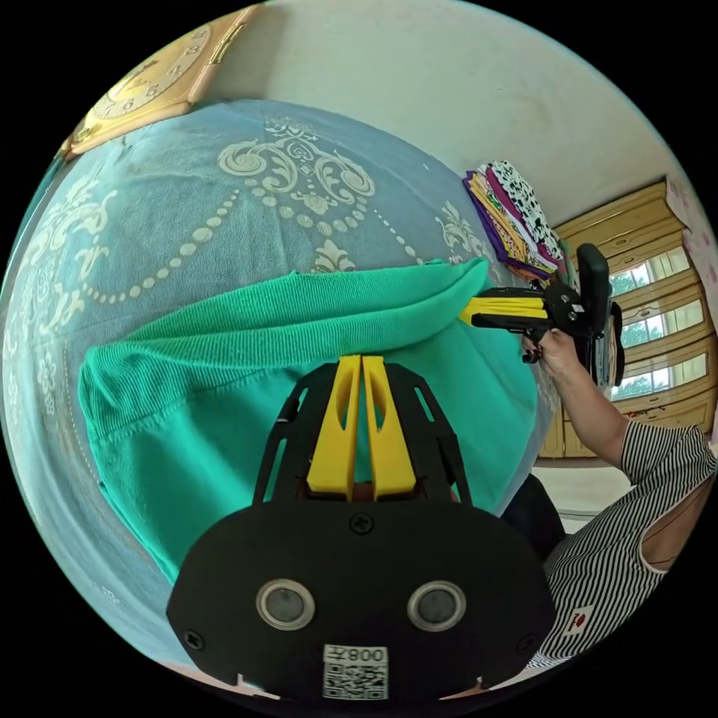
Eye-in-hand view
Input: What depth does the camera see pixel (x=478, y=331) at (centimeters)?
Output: About 33.6 cm.
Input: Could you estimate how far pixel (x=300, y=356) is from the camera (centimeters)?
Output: About 17.0 cm.
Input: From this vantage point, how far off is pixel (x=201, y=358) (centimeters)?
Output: About 13.2 cm.
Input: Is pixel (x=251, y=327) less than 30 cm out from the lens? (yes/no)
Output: Yes.
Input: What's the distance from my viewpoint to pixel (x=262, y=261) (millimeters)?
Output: About 194 mm.
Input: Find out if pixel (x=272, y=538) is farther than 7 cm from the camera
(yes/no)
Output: No.
